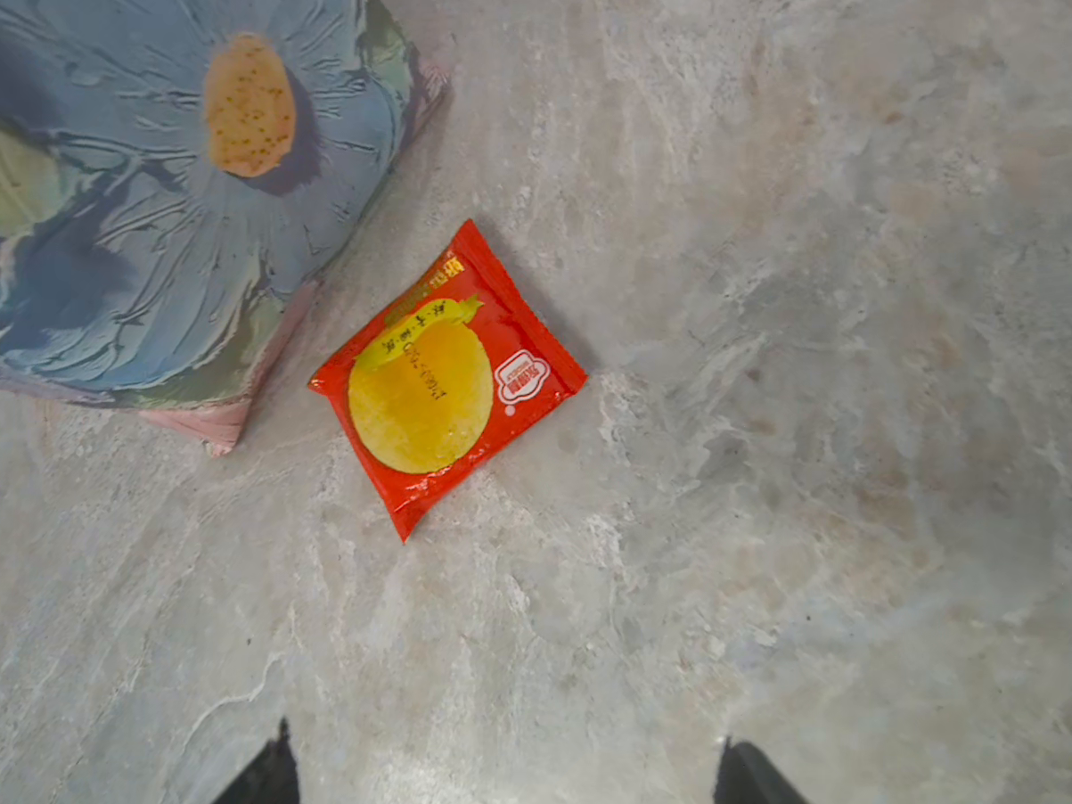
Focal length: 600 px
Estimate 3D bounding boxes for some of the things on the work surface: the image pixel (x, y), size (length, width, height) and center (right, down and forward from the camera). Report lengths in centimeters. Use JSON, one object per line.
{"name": "red snack packet", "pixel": [453, 371], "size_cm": [9.2, 7.9, 2.4], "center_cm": [-4.0, -0.9, 24.7]}

